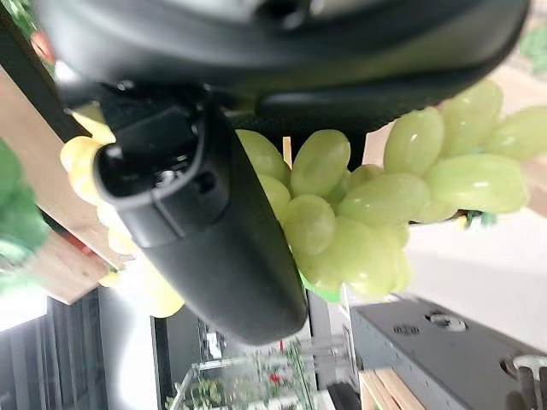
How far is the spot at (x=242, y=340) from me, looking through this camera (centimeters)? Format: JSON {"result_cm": 8.2}
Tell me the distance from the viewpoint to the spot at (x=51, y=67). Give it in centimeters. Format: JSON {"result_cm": 18.5}
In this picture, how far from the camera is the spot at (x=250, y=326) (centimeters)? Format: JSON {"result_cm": 7.8}
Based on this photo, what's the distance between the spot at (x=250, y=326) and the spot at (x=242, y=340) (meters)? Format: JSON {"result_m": 0.008}
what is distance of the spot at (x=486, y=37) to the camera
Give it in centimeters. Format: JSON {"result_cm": 4.4}
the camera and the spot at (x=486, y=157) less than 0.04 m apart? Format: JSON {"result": false}
